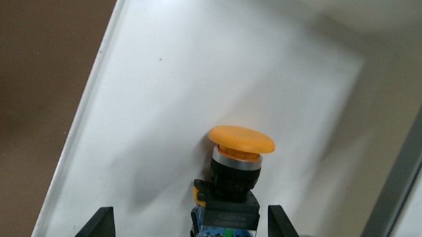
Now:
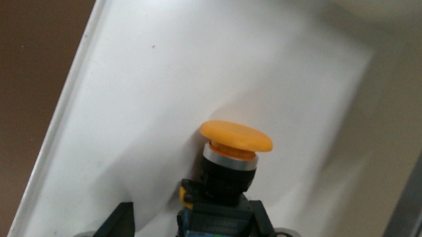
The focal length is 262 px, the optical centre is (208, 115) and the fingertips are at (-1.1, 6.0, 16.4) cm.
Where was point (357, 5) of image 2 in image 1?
[347, 18]
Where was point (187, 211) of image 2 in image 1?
[200, 209]
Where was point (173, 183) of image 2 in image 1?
[186, 183]
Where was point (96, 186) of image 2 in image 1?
[110, 185]
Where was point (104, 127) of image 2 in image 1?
[118, 132]
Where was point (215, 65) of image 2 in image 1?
[217, 75]
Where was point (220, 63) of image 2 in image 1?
[221, 73]
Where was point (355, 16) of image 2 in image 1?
[346, 27]
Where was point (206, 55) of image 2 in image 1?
[209, 65]
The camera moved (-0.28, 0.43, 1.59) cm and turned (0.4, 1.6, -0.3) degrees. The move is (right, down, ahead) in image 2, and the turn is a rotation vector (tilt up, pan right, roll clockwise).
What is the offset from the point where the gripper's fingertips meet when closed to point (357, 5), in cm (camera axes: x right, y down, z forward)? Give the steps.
Match in image 1: (347, 18)
Lens distortion: small
Without the rotation = (347, 18) rotated by (-0.4, -1.6, 0.3) degrees = (338, 22)
Shift in x = 338 - 357 = -19 px
Pixels from centre = 338 - 208 = 130 px
Depth = (focal length * move right - pixels from centre * move ahead) / shift = (262 * (-0.28) - 130 * 1.59) / (-19) = (-73.36 - 206.7) / (-19) = -280.06 / (-19) = 14.7 cm
Right of the camera = (x - centre x) * depth / focal length = (357 - 208) * 14.7 / 262 = 8.4 cm
Down from the camera = (y - centre y) * depth / focal length = (5 - 115) * 14.7 / 262 = -6.2 cm
Offset = (right, down, depth) - fingertips = (8.4, -6.2, 14.7) - (-1.1, 6.0, 16.4) = (9.5, -12.2, -1.7) cm
Between the fingers? no
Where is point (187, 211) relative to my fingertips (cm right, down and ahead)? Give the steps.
Match in image 1: (200, 209)
Lens distortion: small
Without the rotation = (200, 209) rotated by (-0.4, -1.6, 0.3) degrees = (192, 211)
Shift in x = 192 - 187 = 5 px, too small to triangulate
Depth by eye: about 13.7 cm
Right of the camera = (x - centre x) * depth / focal length = (187 - 208) * 13.7 / 262 = -1.1 cm
Down from the camera = (y - centre y) * depth / focal length = (211 - 115) * 13.7 / 262 = 5.0 cm
Offset = (right, down, depth) - fingertips = (-1.1, 5.0, 13.7) - (-1.1, 6.0, 16.4) = (0.0, -1.0, -2.7) cm
Between the fingers? maybe
